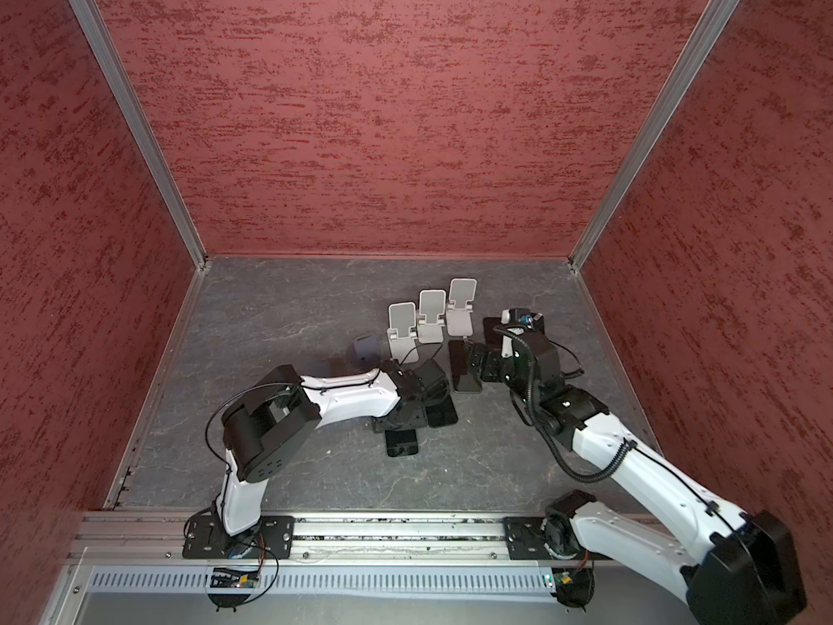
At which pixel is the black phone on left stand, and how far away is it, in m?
(456, 368), 0.980 m
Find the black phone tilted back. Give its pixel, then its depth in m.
(449, 414), 0.904 m
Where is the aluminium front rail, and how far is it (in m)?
(118, 536), 0.766 m
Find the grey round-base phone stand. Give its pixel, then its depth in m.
(365, 348), 0.955 m
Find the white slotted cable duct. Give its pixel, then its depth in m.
(490, 580), 0.718 m
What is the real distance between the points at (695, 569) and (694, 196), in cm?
70.4
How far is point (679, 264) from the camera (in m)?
0.87
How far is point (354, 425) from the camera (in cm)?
89.8
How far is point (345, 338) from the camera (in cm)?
104.9
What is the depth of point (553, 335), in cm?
106.6
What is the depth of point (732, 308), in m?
0.74
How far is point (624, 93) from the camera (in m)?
0.88
